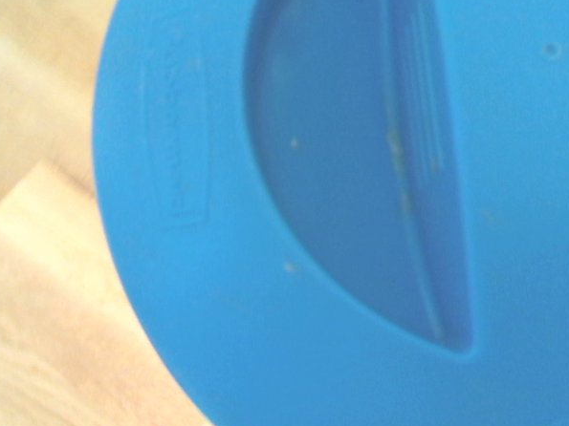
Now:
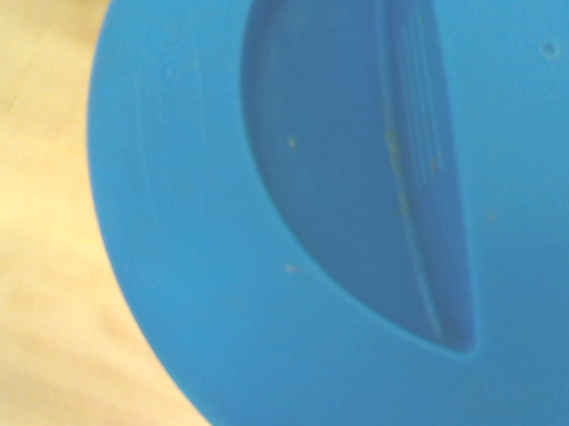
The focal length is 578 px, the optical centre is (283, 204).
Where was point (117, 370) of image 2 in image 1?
out of view
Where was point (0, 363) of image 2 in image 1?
out of view
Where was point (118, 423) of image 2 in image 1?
out of view
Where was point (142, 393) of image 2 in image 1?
out of view
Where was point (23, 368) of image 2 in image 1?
out of view
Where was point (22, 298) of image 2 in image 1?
out of view
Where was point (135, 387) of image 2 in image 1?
out of view
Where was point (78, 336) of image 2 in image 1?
out of view
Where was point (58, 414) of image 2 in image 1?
out of view
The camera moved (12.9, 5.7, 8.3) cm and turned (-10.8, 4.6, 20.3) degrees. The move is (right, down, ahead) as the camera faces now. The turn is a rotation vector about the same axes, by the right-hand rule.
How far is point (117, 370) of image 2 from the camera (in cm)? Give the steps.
Same point in image 1: out of view, so can't triangulate
Depth by eye ≈ 33.2 cm
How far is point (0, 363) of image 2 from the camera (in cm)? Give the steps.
Same point in image 1: out of view, so can't triangulate
Depth by eye ≈ 32.1 cm
